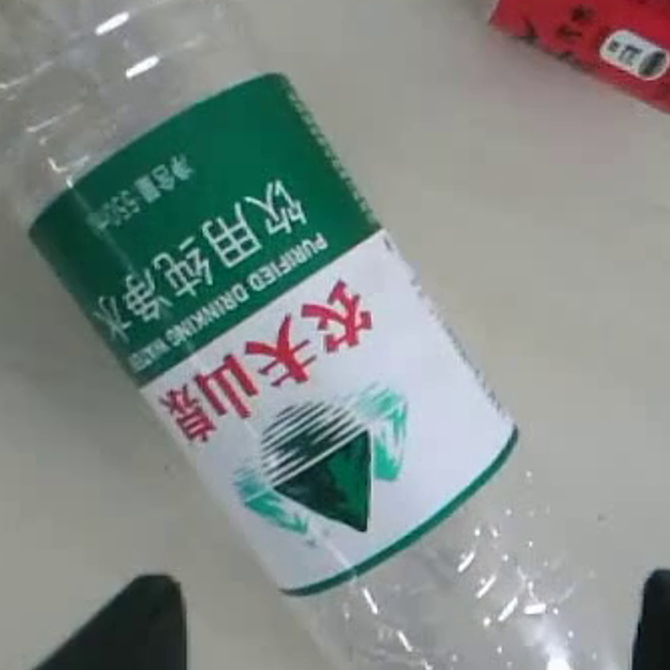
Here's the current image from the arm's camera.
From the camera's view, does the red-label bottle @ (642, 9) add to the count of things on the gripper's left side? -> no
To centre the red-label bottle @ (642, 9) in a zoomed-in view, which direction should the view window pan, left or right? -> right
